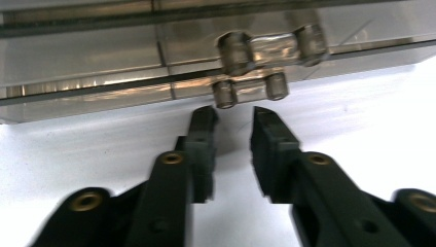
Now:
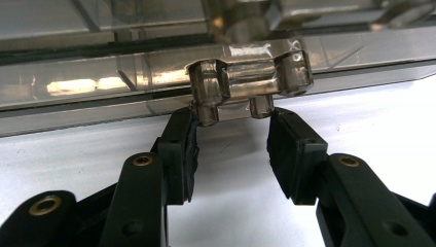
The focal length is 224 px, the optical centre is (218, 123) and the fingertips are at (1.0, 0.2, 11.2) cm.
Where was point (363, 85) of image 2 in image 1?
[368, 69]
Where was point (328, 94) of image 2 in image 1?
[336, 77]
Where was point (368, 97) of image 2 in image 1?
[373, 80]
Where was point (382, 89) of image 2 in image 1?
[385, 72]
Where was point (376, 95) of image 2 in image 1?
[380, 78]
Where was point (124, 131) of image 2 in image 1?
[146, 116]
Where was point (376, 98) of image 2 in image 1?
[381, 81]
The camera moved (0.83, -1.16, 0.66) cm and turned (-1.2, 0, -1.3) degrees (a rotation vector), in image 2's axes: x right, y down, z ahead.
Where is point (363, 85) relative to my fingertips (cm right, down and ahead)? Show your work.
In image 1: (368, 69)
Lens distortion: small
Corrected for the turn = (368, 69) rotated by (1.2, 0, 1.3) degrees = (370, 67)
Shift in y = 67 - 85 = -18 px
Pixels from centre = 67 - 123 = -56 px
Depth = (focal length · move down - pixels from centre · move ahead) / shift = (224 · (-1.16) - (-56) · 0.66) / (-18) = (-259.84 - (-36.96)) / (-18) = -222.88 / (-18) = 12.4 cm
Right of the camera = (x - centre x) · depth / focal length = (363 - 218) · 12.4 / 224 = 8.0 cm
Down from the camera = (y - centre y) · depth / focal length = (85 - 123) · 12.4 / 224 = -2.1 cm
Offset = (right, down, depth) - fingertips = (8.0, -2.1, 12.4) - (1.0, 0.2, 11.2) = (7.0, -2.3, 1.2) cm
Would closing now pinch that exact spot? no
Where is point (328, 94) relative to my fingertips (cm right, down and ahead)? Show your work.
In image 1: (336, 77)
Lens distortion: small
Corrected for the turn = (336, 77) rotated by (1.2, 0, 1.3) degrees = (338, 75)
Shift in y = 75 - 94 = -19 px
Pixels from centre = 75 - 123 = -48 px
Depth = (focal length · move down - pixels from centre · move ahead) / shift = (224 · (-1.16) - (-48) · 0.66) / (-19) = (-259.84 - (-31.68)) / (-19) = -228.16 / (-19) = 12.0 cm
Right of the camera = (x - centre x) · depth / focal length = (328 - 218) · 12.0 / 224 = 5.9 cm
Down from the camera = (y - centre y) · depth / focal length = (94 - 123) · 12.0 / 224 = -1.6 cm
Offset = (right, down, depth) - fingertips = (5.9, -1.6, 12.0) - (1.0, 0.2, 11.2) = (4.9, -1.8, 0.8) cm
Would closing now pinch that exact spot? maybe
